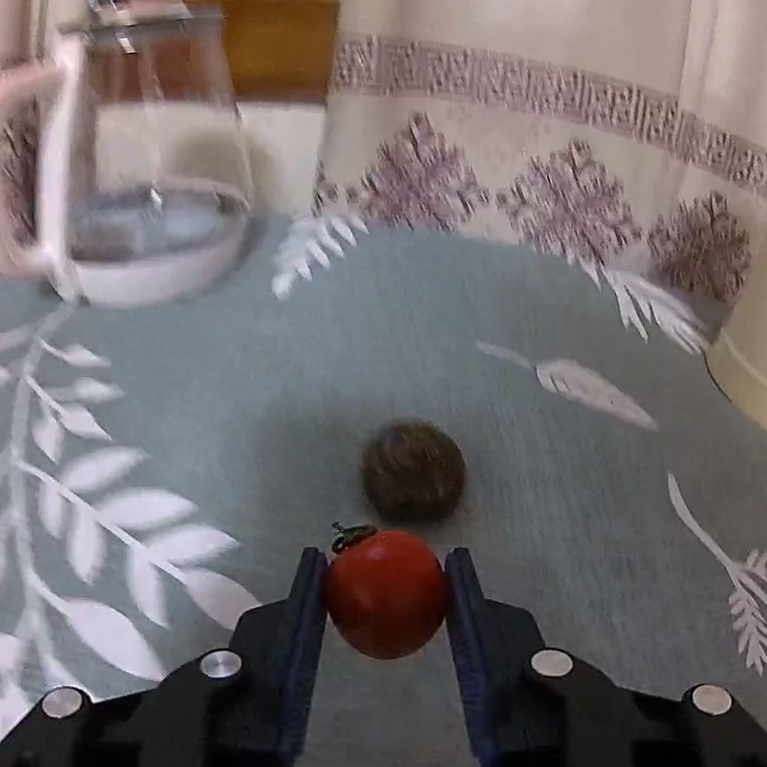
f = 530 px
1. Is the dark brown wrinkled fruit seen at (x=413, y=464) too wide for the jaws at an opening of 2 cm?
yes
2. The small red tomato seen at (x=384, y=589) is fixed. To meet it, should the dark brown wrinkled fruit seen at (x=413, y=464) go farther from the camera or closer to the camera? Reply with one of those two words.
closer
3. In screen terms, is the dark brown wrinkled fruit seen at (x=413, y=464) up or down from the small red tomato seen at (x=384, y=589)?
up
